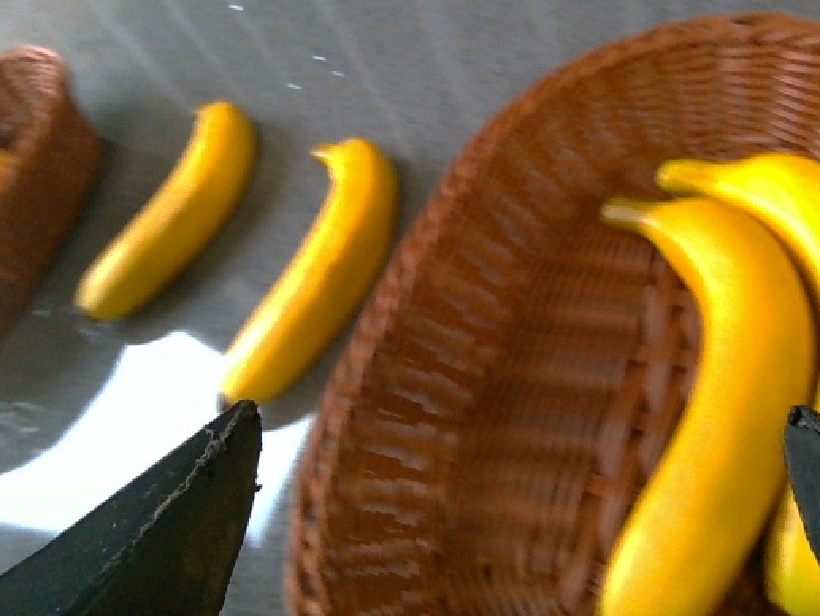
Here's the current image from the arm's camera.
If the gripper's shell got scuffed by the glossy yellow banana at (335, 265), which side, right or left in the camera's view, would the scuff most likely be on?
Left

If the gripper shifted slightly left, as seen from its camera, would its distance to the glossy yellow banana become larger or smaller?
Smaller

